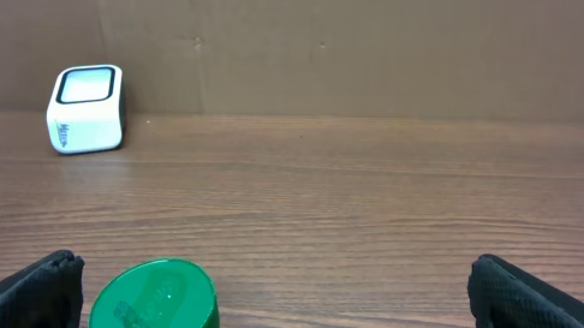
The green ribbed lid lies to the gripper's left.
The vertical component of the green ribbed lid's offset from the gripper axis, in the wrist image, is 10 cm down.
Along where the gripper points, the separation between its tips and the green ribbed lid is 8 cm.
